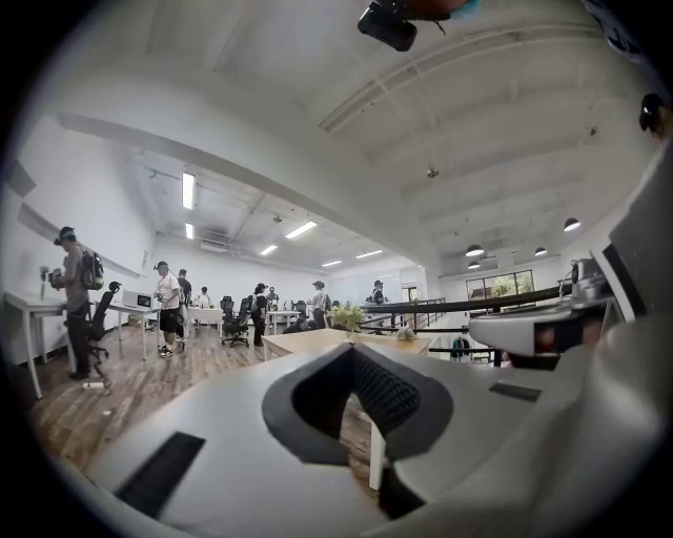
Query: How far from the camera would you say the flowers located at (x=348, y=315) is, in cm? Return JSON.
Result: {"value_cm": 87}
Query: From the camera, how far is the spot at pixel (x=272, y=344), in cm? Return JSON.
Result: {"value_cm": 104}
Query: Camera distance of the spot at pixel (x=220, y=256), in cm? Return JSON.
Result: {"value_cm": 464}
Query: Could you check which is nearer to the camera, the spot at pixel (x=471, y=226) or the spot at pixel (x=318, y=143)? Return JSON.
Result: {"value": "spot at pixel (x=318, y=143)"}
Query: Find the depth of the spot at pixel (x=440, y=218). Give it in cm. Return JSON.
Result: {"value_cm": 423}
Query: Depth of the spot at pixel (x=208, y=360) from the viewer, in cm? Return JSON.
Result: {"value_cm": 182}
